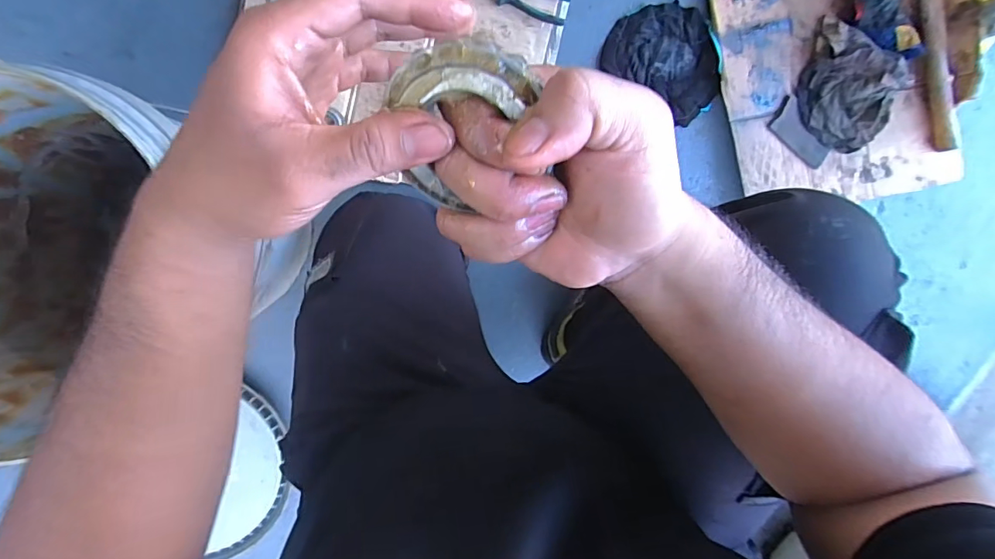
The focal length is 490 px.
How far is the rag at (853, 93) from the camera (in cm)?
79.6
